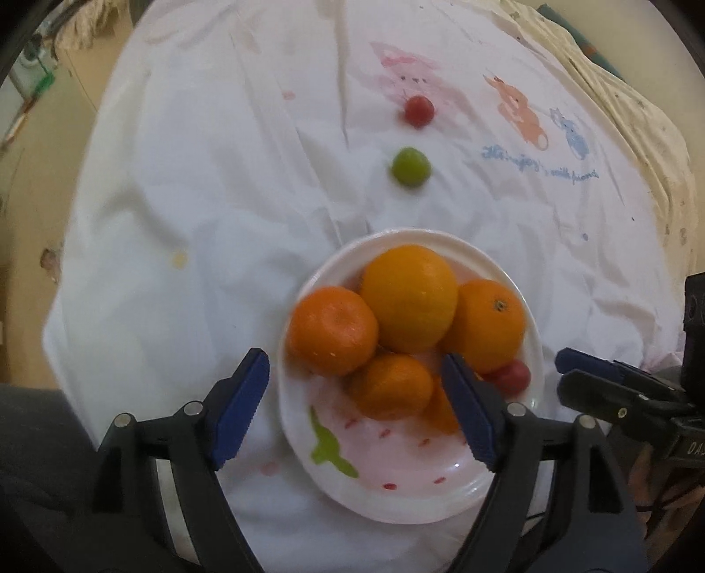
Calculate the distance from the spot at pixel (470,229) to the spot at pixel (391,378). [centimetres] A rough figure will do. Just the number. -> 15
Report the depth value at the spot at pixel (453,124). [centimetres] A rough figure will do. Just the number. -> 24
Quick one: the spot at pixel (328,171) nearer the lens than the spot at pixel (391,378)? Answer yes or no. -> No.
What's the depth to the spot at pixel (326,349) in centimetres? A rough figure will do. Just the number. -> 12
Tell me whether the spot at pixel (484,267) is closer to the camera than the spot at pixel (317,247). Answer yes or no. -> No.
